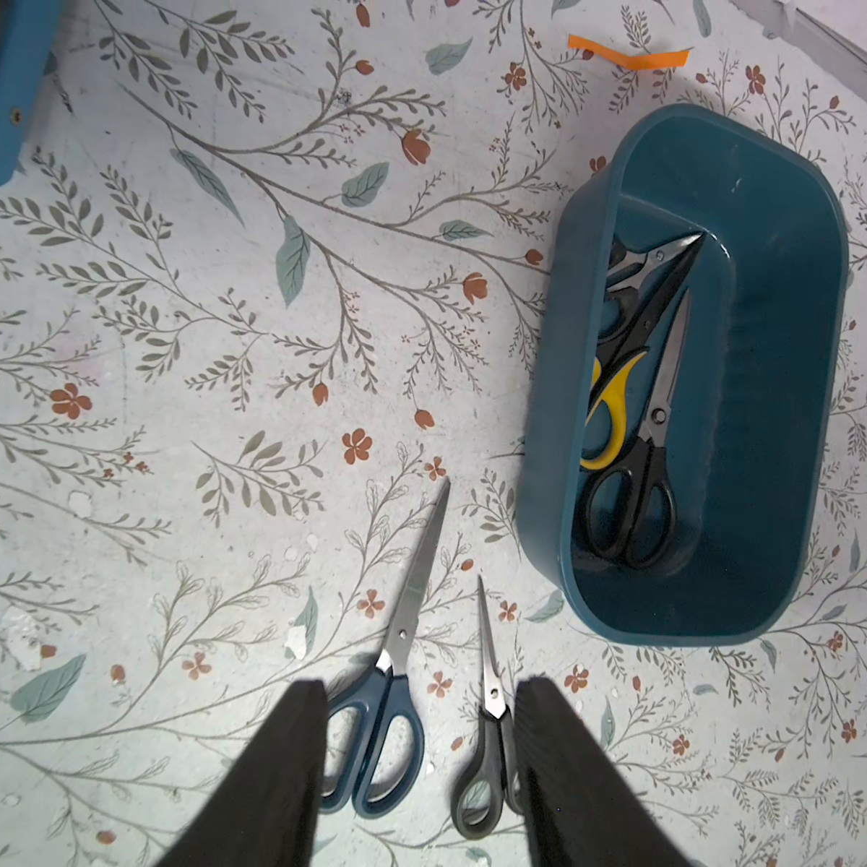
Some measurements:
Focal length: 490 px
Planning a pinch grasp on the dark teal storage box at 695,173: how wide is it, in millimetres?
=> 165
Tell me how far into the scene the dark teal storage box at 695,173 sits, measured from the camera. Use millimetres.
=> 270
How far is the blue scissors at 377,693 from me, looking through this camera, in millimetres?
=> 243
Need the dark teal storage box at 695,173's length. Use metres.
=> 0.245
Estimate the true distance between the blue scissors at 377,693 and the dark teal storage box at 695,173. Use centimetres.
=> 31.2
